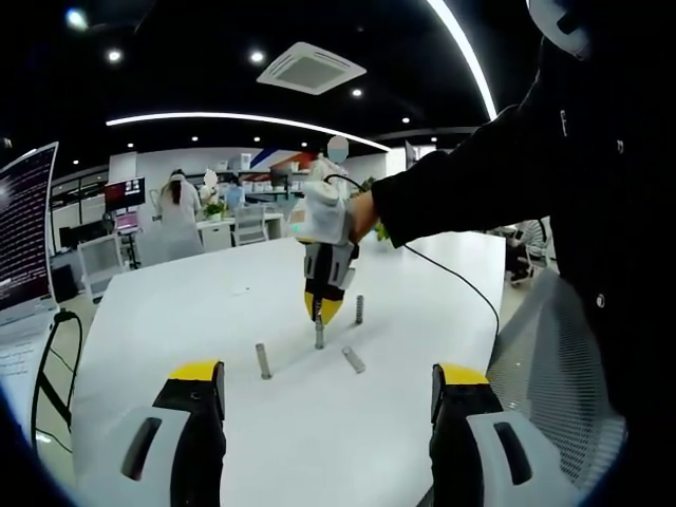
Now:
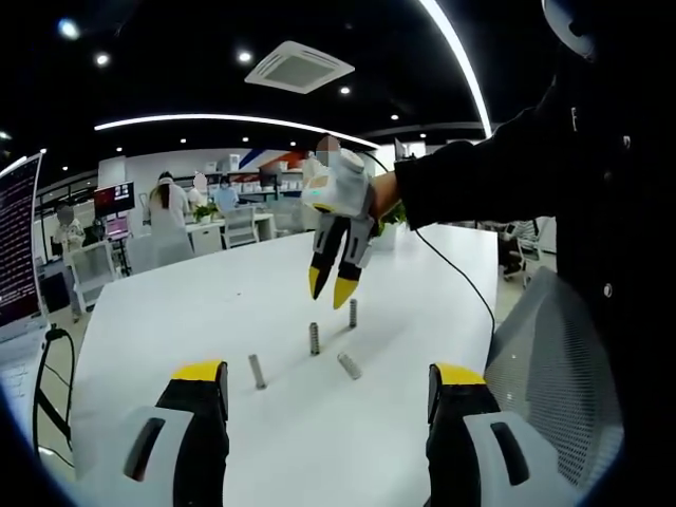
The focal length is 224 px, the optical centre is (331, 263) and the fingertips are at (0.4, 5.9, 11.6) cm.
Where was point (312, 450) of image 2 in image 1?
[313, 440]
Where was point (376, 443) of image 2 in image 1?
[378, 435]
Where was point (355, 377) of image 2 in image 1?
[359, 371]
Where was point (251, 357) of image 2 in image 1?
[258, 346]
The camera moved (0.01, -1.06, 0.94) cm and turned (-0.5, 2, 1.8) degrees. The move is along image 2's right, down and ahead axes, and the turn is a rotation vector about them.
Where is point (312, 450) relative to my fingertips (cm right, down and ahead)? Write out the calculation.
Same point in image 1: (313, 440)
Lens distortion: too large to triangulate
Depth by eye: about 17.7 cm
Right of the camera: about -2.1 cm
Down from the camera: about 20.1 cm
Offset = (right, down, depth) - fingertips = (-2.1, 20.1, 17.7) - (0.4, 5.9, 11.6) = (-2.5, 14.2, 6.1) cm
Is that point where the fingertips would close? no
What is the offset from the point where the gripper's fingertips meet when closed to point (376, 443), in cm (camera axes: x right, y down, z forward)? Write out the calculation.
Same point in image 1: (378, 435)
Lens distortion: too large to triangulate
Depth by eye: about 18.4 cm
Right of the camera: about 4.9 cm
Down from the camera: about 19.8 cm
Offset = (right, down, depth) - fingertips = (4.9, 19.8, 18.4) - (0.4, 5.9, 11.6) = (4.5, 13.9, 6.8) cm
Is that point where the fingertips would close? no
